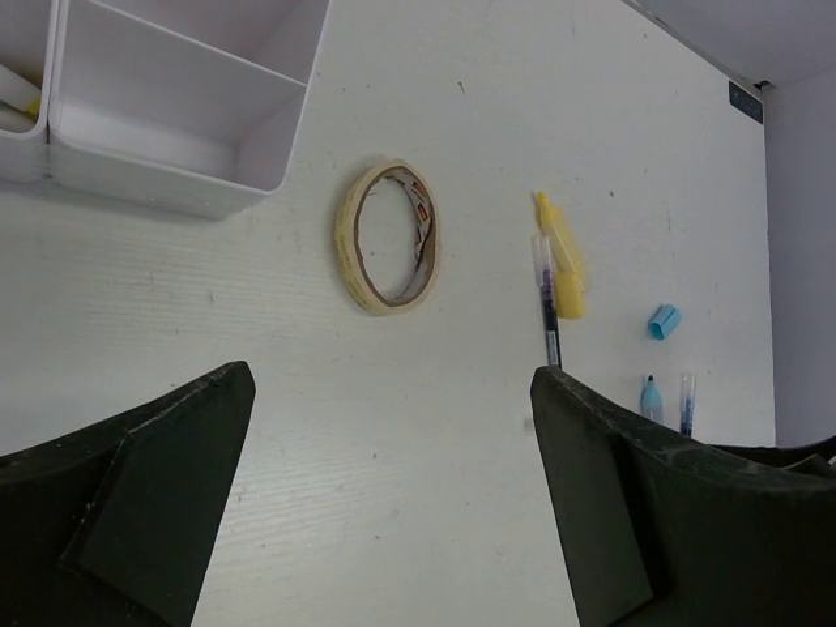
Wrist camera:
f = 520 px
The range from the camera to the dark pen @ (549, 314) is 0.449 m.
The straight-line distance between the gripper tips and the white tray @ (169, 188) is 0.162 m.
Compared with the fingertips, the dark pen @ (549, 314) sits off to the side by 0.127 m right.
